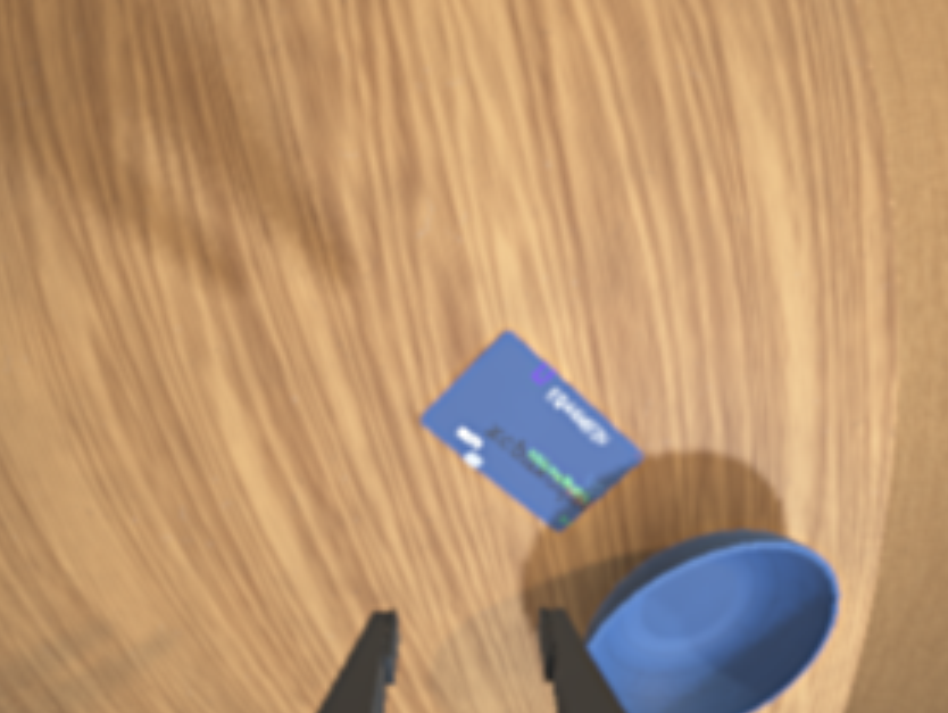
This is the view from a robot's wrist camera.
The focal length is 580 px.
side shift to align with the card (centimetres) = right 2.7
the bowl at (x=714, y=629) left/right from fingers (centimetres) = right 13.6
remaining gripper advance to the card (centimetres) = 11.4
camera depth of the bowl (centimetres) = 28.1
